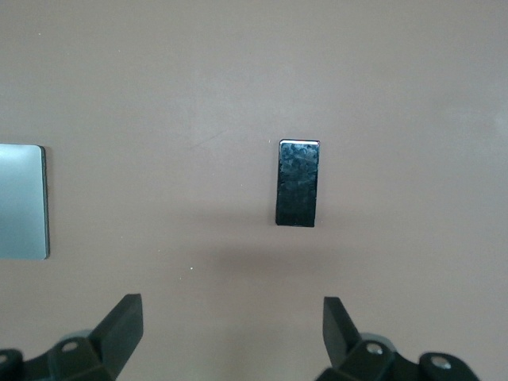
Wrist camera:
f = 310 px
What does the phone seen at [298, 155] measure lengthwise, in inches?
about 6.1 inches
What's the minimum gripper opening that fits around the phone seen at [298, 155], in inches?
about 2.8 inches
